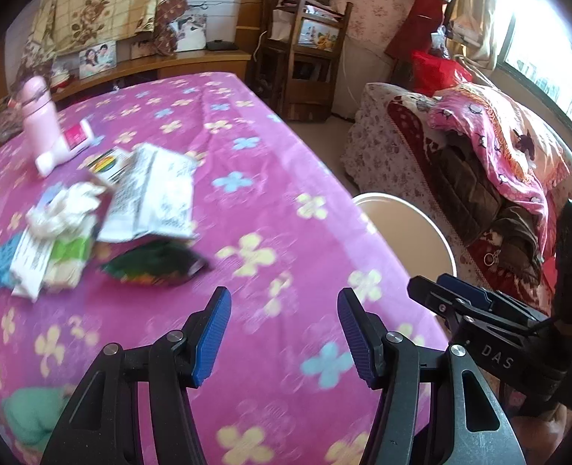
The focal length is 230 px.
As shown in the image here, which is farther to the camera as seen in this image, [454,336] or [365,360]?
[454,336]

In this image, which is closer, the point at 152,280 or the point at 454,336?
the point at 454,336

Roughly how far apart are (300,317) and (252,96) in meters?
0.48

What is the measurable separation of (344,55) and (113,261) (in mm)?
1690

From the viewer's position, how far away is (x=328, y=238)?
0.767 ft

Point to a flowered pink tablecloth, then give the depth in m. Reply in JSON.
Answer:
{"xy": [271, 202], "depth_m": 0.250}

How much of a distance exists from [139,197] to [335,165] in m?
1.08

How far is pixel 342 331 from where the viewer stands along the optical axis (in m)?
0.17

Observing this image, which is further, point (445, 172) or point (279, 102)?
point (279, 102)

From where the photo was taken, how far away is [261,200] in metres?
0.25

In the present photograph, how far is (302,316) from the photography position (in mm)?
178

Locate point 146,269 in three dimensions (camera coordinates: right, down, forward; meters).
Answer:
(-0.101, 0.026, 0.144)

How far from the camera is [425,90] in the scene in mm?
714

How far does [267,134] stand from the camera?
0.34 m

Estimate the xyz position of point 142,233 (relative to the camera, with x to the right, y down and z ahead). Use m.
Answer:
(-0.119, 0.000, 0.164)

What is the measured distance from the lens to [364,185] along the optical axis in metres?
0.95

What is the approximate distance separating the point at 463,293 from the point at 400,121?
0.67 m

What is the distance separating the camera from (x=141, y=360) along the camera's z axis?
0.205 ft
